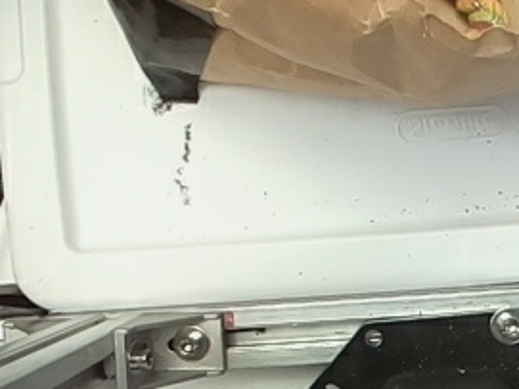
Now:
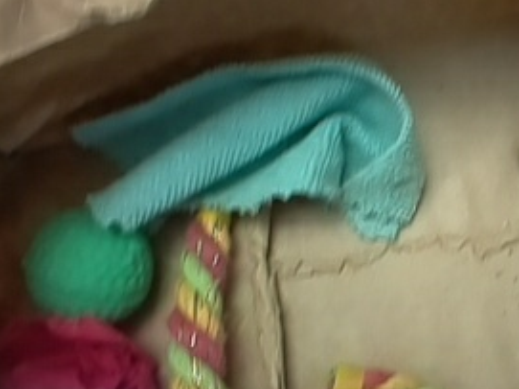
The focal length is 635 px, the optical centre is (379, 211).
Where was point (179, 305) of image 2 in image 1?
out of view
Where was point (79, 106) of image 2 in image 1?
out of view
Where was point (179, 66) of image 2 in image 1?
out of view
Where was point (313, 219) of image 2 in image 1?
out of view
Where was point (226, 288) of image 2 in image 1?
out of view
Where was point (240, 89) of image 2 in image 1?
out of view
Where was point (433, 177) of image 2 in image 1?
out of view
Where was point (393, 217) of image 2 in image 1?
out of view
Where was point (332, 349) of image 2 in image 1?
out of view
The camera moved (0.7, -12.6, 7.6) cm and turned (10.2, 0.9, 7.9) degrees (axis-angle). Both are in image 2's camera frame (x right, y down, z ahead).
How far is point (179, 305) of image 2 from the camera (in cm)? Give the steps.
Match in image 1: out of view, so can't triangulate
Depth ≈ 20.9 cm
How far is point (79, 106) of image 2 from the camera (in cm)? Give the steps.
Match in image 1: out of view, so can't triangulate
Depth ≈ 22.6 cm
